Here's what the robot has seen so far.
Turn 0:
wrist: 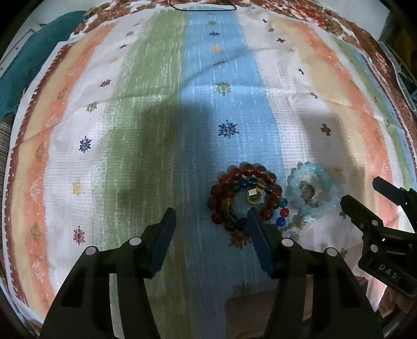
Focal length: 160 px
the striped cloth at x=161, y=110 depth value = 0.178 m.
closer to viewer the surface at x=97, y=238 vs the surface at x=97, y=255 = The surface at x=97, y=255.
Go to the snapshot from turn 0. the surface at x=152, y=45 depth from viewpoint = 0.214 m.
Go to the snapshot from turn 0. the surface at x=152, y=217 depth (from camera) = 0.145 m.
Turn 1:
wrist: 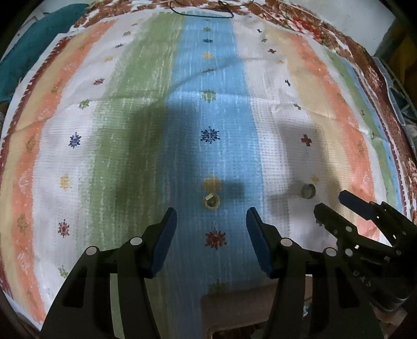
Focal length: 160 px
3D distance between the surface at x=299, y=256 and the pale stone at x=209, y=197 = 0.116 m.
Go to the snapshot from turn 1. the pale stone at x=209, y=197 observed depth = 0.167 m.
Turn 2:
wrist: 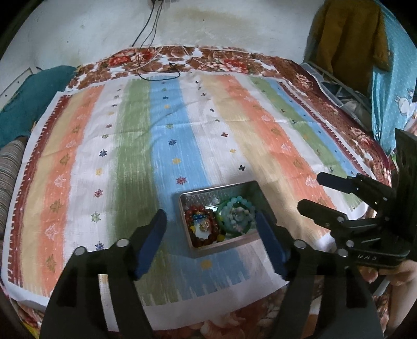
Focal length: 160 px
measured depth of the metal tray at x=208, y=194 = 0.273 m.
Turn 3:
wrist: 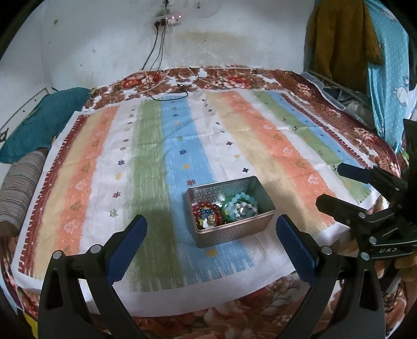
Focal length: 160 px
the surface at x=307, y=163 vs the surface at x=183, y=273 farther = The surface at x=307, y=163.
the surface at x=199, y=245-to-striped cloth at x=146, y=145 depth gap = 0.208 m.
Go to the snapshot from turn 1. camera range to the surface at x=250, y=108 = 0.204 m.
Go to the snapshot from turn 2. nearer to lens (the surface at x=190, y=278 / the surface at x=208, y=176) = The surface at x=190, y=278.
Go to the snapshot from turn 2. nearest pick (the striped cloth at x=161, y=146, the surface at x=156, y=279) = The surface at x=156, y=279.
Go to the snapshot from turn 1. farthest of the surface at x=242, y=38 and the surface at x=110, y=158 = The surface at x=242, y=38.
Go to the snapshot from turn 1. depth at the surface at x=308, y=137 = 0.207 m.
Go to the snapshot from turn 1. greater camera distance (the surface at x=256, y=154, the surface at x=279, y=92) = The surface at x=279, y=92.
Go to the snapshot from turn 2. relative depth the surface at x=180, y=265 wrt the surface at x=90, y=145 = -0.114 m.
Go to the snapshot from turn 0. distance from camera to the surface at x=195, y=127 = 0.174 m.
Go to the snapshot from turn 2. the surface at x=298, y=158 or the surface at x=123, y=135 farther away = The surface at x=298, y=158.
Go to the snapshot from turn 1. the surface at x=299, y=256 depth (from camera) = 0.061 m.
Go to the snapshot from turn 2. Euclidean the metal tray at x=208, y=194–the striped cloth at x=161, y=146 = 0.190 m.
